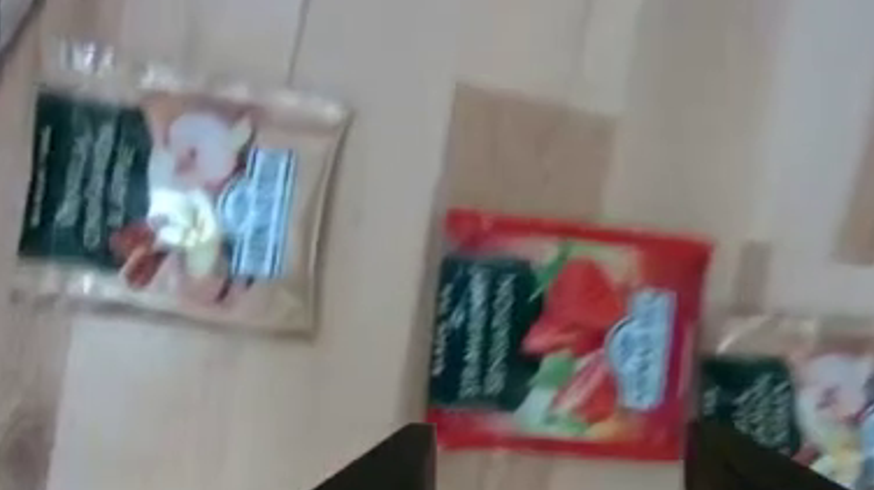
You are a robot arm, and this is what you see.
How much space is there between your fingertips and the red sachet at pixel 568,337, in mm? roughly 101 millimeters
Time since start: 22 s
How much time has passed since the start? 22 s
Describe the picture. A red sachet and two gold ones lie on a light wooden surface, with dark gripper jaws at the bottom edge.
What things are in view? Gold sachets, a red sachet, black gripper jaws, wooden surface
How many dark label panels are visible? Three
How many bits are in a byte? Eight
